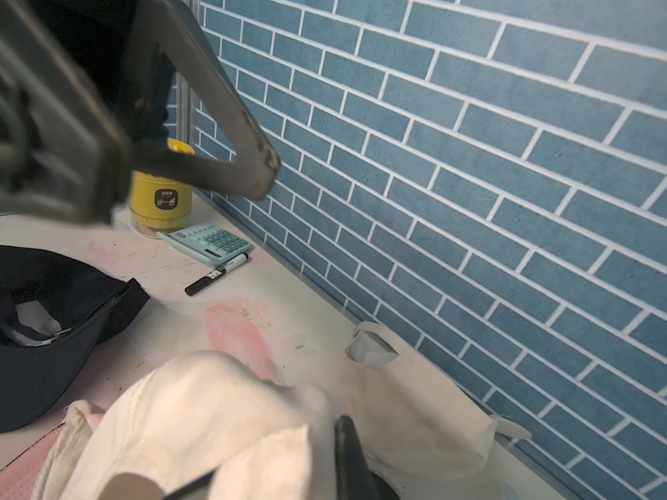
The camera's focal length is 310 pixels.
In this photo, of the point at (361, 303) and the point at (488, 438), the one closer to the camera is the point at (488, 438).
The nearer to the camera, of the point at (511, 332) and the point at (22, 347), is the point at (22, 347).
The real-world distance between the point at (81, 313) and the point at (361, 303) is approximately 44.7 centimetres.
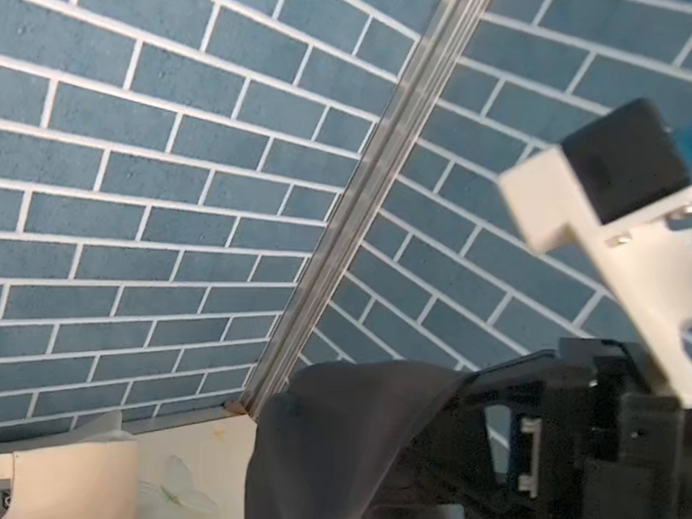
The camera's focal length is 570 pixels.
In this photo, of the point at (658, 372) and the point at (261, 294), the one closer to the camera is the point at (658, 372).
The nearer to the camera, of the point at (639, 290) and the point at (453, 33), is the point at (639, 290).
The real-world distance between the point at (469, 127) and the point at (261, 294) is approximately 28.4 centimetres.
